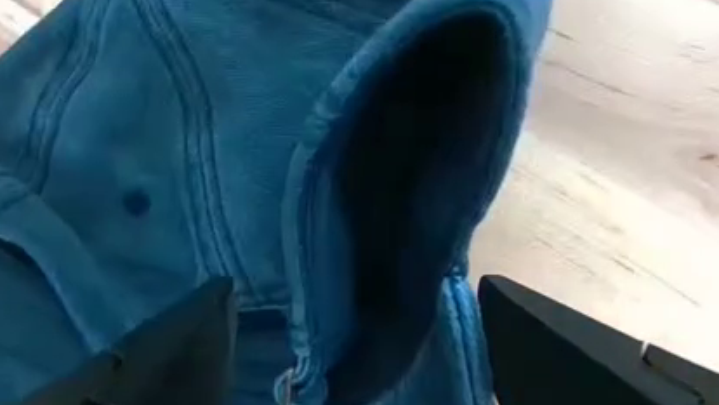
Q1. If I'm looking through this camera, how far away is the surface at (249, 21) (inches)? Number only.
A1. 5.5

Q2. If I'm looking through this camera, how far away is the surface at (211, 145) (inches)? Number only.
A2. 5.7

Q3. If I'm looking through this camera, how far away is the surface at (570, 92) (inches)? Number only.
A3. 5.5

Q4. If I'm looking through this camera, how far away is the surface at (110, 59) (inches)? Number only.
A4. 5.9

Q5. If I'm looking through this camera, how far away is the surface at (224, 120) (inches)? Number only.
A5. 5.6

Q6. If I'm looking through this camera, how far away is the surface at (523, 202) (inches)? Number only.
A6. 5.8

